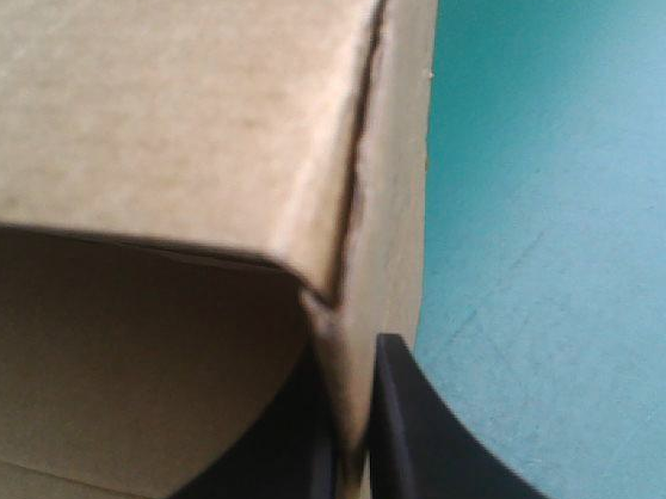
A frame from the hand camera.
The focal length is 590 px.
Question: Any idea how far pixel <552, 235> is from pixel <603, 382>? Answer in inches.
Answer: Estimated: 2.8 in.

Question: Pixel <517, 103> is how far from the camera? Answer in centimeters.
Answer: It's 32.0 cm away.

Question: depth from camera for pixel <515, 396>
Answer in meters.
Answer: 0.242 m or so.

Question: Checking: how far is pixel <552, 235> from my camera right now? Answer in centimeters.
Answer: Approximately 27.8 cm.

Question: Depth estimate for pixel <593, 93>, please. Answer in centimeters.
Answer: It's roughly 32.2 cm from the lens.

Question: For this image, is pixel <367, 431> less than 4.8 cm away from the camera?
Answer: no

